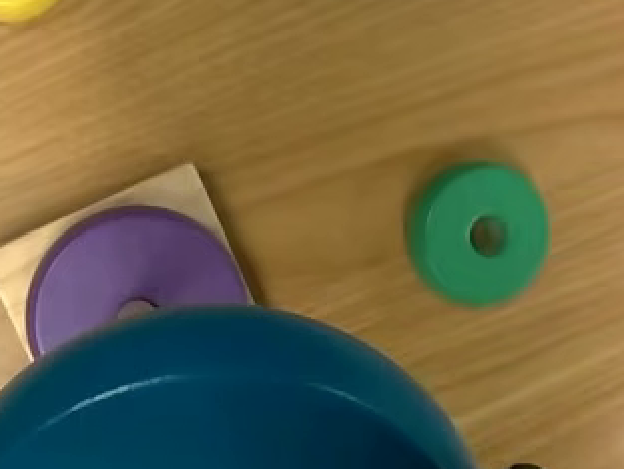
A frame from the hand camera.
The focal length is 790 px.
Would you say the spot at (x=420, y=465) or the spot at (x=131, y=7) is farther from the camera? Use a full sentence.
Between the spot at (x=420, y=465) and the spot at (x=131, y=7), the more distant from the lens is the spot at (x=131, y=7).
